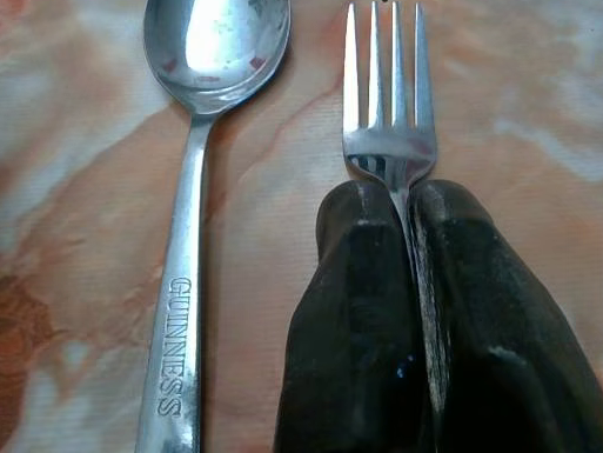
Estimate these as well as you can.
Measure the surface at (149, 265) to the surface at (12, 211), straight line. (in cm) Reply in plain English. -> In the real scene, the surface at (149, 265) and the surface at (12, 211) are separated by 3.9 cm, point to point.
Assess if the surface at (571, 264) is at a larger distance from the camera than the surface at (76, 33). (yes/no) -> No.
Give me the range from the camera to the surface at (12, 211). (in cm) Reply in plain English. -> Judging by eye, the surface at (12, 211) is 11.5 cm from the camera.
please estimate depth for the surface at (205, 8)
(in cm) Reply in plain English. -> The scene depth at the surface at (205, 8) is 12.6 cm.
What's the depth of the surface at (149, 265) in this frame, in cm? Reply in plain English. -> The z-distance from the camera to the surface at (149, 265) is 10.6 cm.
